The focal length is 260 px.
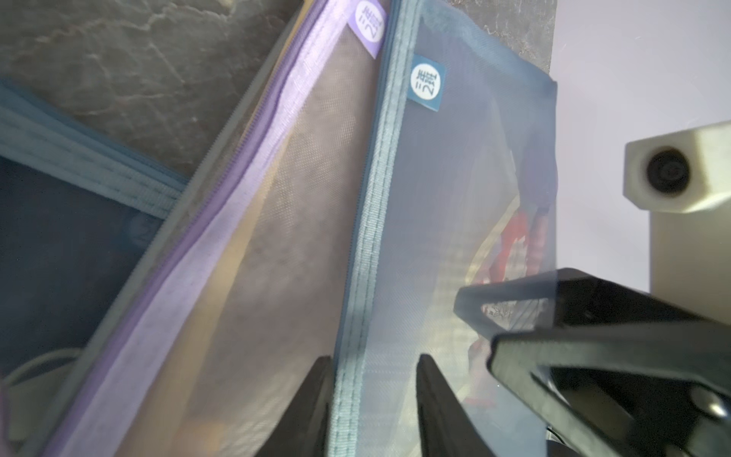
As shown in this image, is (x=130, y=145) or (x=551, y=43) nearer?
(x=130, y=145)

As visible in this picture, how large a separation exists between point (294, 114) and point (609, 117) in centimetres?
46.3

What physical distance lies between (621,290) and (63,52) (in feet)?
0.715

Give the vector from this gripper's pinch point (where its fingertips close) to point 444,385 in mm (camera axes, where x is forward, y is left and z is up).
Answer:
(-18, -23, 5)

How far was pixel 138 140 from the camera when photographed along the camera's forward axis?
3.45 inches

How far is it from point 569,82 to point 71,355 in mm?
545

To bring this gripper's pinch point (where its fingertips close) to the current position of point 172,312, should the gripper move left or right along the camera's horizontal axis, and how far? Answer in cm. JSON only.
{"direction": "left", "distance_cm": 6.7}

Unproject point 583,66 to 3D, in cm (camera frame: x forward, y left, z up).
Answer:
(36.6, -30.6, 21.2)

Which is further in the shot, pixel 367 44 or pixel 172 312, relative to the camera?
pixel 367 44

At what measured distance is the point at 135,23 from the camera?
8.3 cm

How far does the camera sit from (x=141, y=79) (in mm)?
86

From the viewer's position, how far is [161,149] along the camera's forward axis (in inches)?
3.62

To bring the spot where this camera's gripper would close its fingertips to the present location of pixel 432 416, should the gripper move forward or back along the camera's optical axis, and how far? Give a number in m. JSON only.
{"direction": "back", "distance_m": 0.023}

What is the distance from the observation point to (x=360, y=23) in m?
0.112

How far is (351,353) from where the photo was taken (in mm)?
97

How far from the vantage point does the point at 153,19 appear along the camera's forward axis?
85 millimetres

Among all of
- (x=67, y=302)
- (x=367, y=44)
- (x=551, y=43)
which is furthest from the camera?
(x=551, y=43)

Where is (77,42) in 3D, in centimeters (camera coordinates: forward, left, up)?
(7.6, 8.6, 5.0)

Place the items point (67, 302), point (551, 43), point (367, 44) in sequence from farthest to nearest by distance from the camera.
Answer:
point (551, 43) → point (367, 44) → point (67, 302)

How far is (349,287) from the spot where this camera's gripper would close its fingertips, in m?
0.029

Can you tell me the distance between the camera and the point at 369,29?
11.4cm

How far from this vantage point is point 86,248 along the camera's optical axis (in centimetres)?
8.3

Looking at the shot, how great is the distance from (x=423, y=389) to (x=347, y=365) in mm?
28

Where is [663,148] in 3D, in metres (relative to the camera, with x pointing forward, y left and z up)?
(0.099, -0.114, 0.028)

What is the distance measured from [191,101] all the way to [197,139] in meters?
0.013

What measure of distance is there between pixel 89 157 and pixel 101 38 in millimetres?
34

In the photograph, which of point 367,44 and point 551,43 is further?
point 551,43
